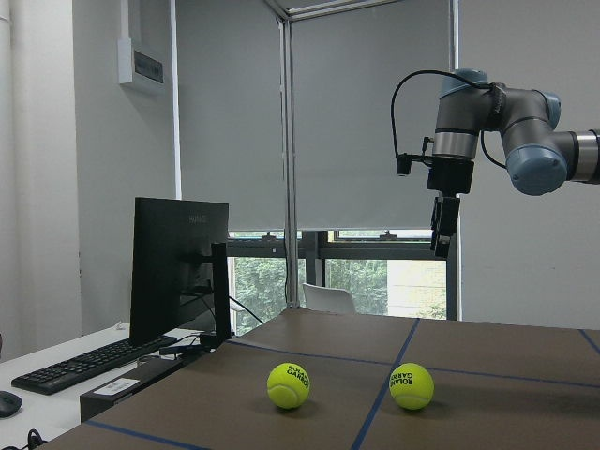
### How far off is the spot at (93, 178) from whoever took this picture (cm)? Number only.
219.4

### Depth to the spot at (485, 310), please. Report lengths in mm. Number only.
2189

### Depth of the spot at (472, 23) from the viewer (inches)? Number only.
84.1

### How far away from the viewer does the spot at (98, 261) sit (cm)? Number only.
220.6

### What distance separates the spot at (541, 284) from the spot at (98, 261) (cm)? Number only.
218.7

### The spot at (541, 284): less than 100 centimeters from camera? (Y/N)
N

